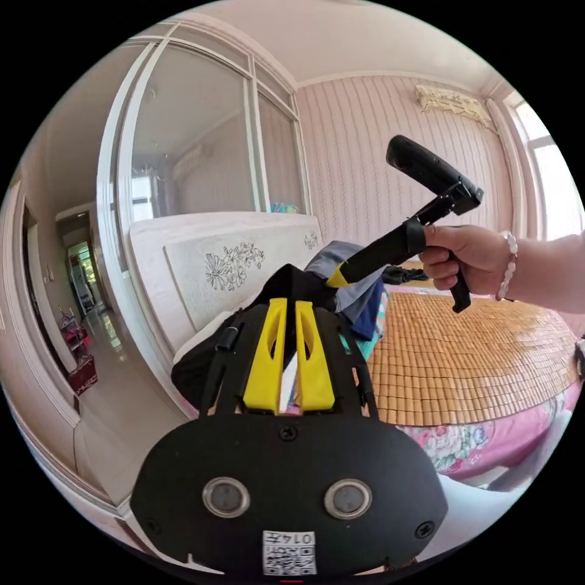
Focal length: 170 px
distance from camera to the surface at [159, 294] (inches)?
17.6 inches
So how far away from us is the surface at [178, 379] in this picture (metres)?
0.317 metres
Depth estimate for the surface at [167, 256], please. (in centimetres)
47.5 centimetres
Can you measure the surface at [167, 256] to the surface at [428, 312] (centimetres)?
114.8 centimetres
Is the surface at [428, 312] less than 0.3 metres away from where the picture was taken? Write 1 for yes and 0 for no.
0
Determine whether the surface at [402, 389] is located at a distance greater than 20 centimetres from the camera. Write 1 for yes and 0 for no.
1
